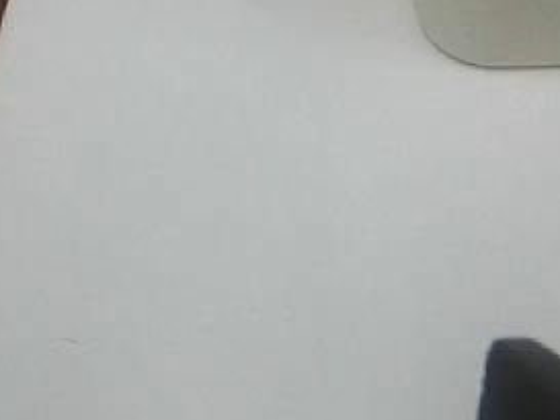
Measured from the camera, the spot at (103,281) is 395 mm away.
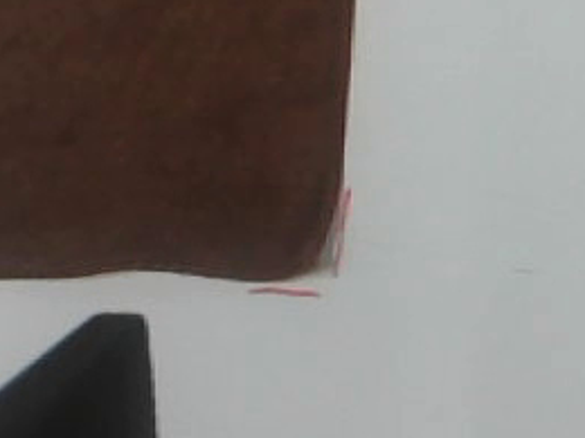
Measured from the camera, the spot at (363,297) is 355 mm away.
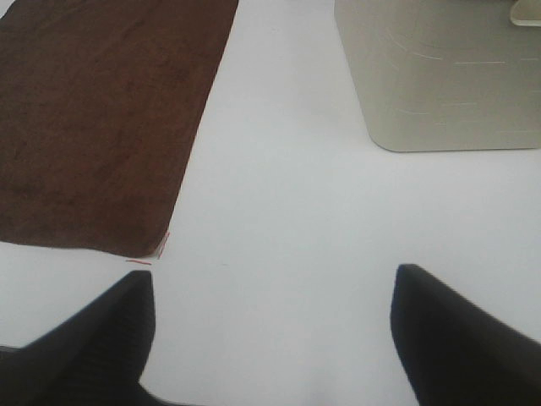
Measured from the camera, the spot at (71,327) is 86 mm away.
